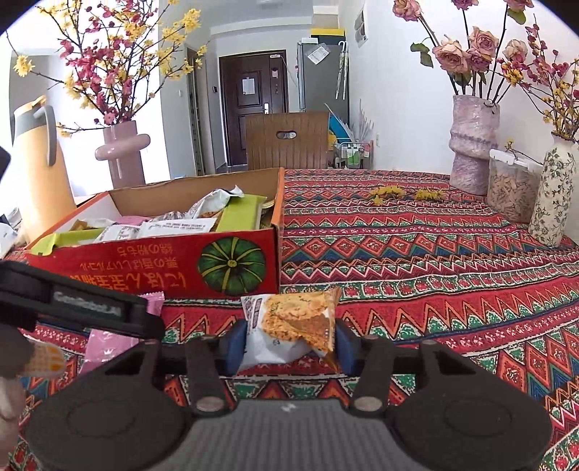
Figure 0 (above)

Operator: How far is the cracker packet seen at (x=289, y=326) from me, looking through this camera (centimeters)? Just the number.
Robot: 12.9
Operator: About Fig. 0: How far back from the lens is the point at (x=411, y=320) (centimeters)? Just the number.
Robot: 20.6
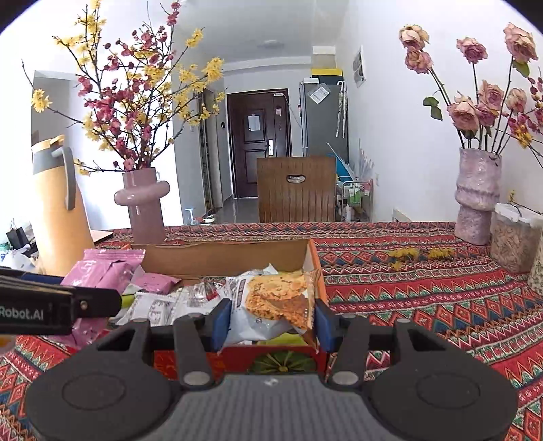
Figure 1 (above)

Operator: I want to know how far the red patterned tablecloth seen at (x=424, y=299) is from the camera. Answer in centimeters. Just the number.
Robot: 32.6
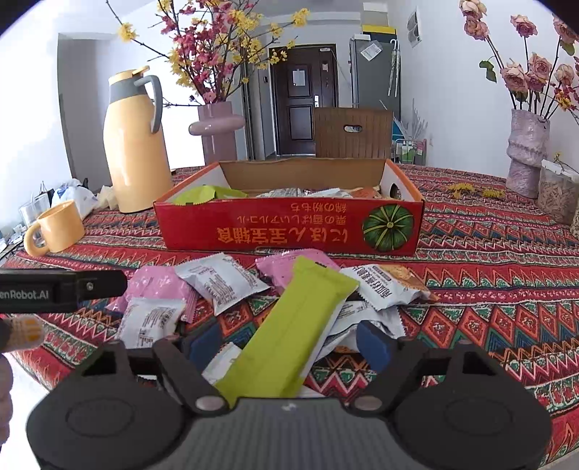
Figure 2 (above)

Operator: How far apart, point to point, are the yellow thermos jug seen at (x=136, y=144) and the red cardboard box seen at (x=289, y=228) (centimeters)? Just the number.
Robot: 38.9
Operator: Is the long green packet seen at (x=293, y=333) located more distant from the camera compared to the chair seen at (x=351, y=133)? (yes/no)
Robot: No
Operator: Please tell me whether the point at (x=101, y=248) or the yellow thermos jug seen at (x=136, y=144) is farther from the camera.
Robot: yellow thermos jug seen at (x=136, y=144)
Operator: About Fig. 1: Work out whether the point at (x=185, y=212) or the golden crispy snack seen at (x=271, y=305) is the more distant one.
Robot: point at (x=185, y=212)
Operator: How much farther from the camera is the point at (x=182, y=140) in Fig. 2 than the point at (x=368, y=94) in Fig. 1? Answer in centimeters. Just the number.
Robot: 91.0
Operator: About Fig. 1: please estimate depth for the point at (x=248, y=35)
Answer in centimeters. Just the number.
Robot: 265.6
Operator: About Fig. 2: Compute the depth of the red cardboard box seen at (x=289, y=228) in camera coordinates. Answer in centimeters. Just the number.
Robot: 29.9
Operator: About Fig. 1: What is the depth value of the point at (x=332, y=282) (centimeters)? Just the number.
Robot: 39.9
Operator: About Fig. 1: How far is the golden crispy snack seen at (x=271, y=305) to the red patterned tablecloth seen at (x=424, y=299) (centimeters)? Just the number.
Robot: 30.6
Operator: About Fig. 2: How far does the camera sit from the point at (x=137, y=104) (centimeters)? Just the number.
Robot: 40.7
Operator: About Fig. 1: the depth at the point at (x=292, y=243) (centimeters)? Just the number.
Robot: 39.1
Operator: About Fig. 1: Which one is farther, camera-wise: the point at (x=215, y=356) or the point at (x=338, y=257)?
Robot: point at (x=338, y=257)
